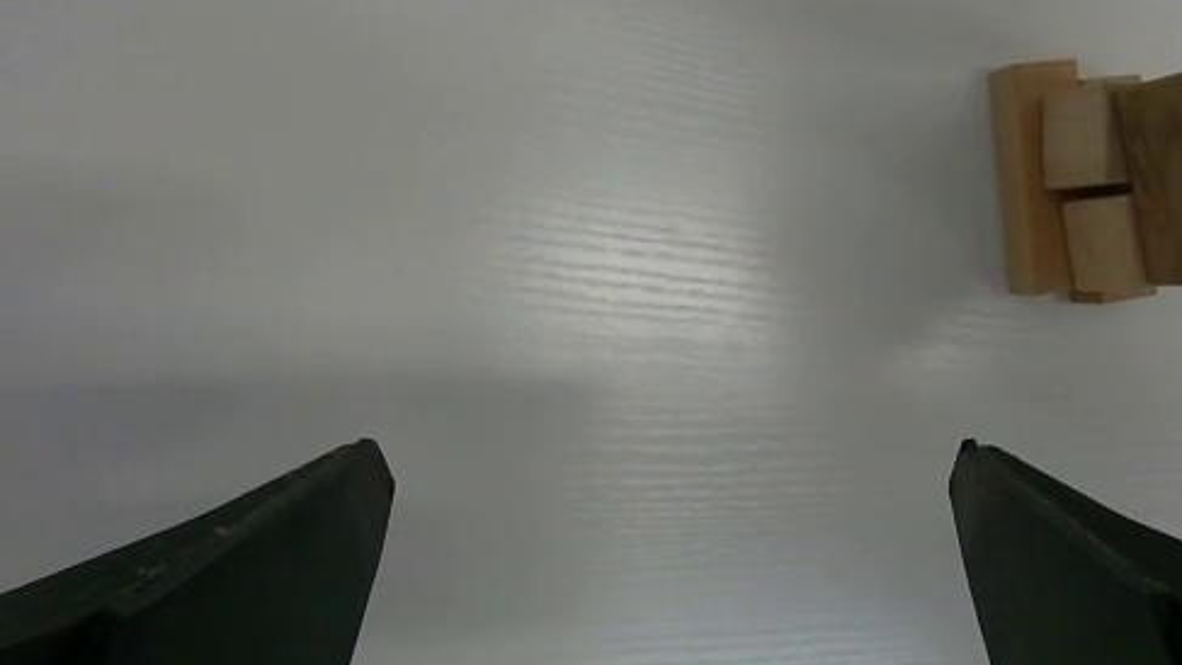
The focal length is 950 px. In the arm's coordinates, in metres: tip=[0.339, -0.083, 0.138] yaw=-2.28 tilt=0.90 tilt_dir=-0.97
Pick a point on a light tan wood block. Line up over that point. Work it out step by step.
Light tan wood block: pixel (1020, 88)
Going straight down, the gripper lands at: (539, 406)
Gap right in the image ~ 0.152 m
Gap up in the image ~ 0.099 m
Image right, in the arm's axes = (cos(yaw), sin(yaw)) = (cos(-2.28), sin(-2.28)) = (-0.651, -0.759)
Image up, in the arm's axes = (-sin(yaw), cos(yaw)) = (0.759, -0.651)
Move = gap right * image right + gap up * image up = 0.152 * (-0.651, -0.759) + 0.099 * (0.759, -0.651) = (-0.024, -0.180) m
Goal = tip + move = (0.339, -0.083) + (-0.024, -0.180) = (0.315, -0.263) m
Distance to move = sqrt((-0.024)**2 + (-0.180)**2) = 0.182 m
Lined up already (within 0.02 m)? 0.182 >= 0.02, so no
